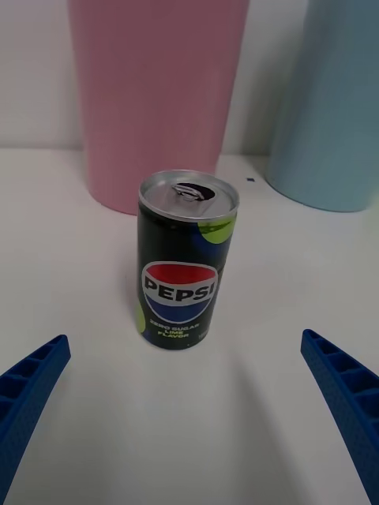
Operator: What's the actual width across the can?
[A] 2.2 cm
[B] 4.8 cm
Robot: [B] 4.8 cm
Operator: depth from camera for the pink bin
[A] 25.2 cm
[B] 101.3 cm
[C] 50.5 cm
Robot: [A] 25.2 cm
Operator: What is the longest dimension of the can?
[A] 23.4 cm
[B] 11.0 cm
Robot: [B] 11.0 cm
